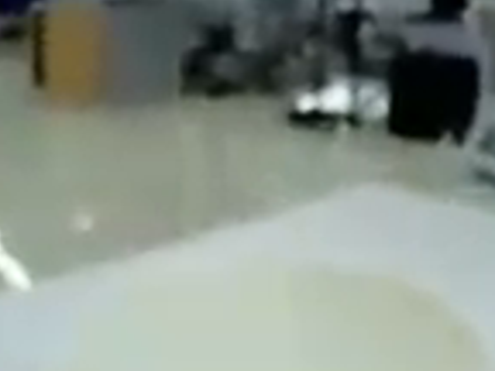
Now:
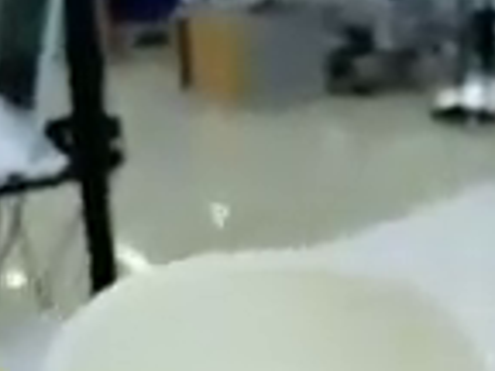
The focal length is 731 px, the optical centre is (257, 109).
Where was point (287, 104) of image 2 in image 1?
[139, 104]
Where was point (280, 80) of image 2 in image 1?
[134, 79]
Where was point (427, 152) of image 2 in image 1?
[283, 157]
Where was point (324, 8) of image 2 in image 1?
[186, 5]
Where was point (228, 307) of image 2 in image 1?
moved
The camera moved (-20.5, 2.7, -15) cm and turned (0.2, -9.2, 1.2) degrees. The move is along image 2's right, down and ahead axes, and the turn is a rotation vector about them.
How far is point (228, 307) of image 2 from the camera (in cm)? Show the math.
Same point in image 1: it moved, so can't triangulate
Depth by eye ~ 10.0 cm
